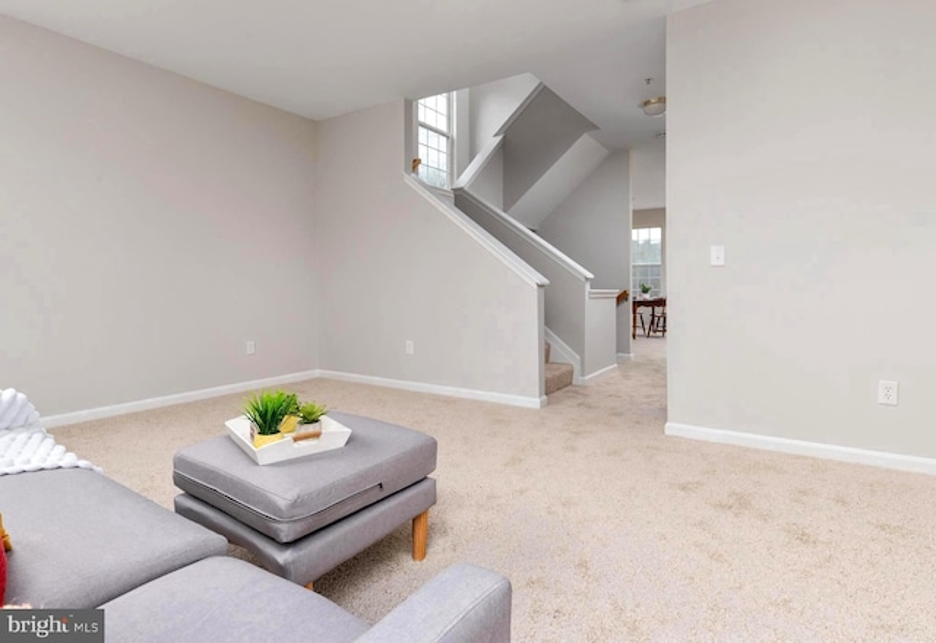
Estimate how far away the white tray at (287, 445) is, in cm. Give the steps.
Endpoints: (226, 433), (351, 433)
Real size: about 35.6 cm
Size in pixels = 351 - 226 = 125 px
Focal length: about 510 px
Distance from the camera = focal length * real size / size in pixels = 510 * 35.6 / 125 = 145.2 cm
